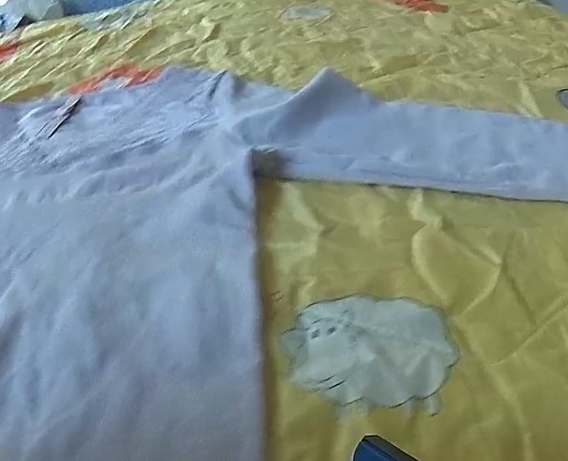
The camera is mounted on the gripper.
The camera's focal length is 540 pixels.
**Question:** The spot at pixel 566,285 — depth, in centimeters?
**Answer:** 25.6 centimeters

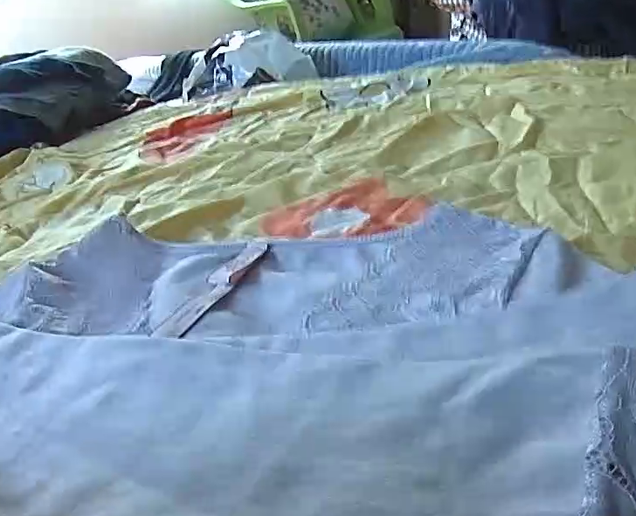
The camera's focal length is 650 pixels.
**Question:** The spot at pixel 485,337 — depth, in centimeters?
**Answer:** 22.6 centimeters

